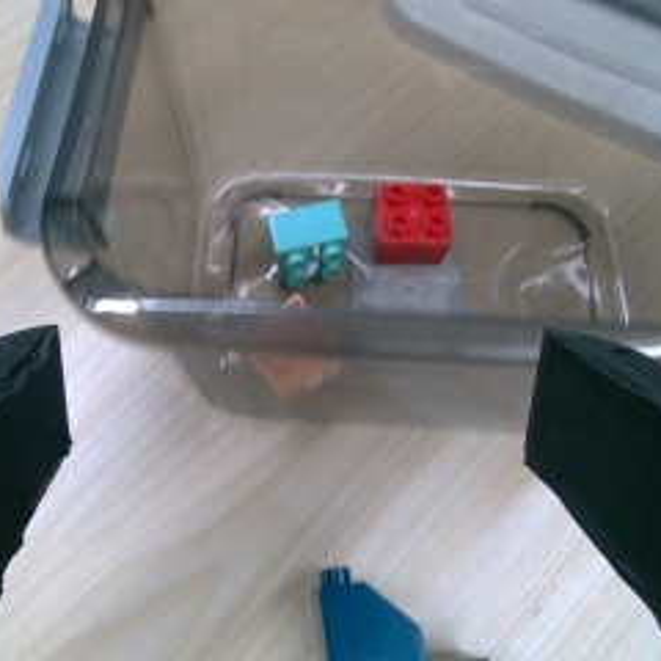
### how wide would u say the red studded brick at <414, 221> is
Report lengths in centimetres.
3.3 cm

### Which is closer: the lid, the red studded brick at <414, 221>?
the red studded brick

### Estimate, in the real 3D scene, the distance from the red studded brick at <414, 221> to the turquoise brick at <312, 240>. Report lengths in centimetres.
5.1 cm

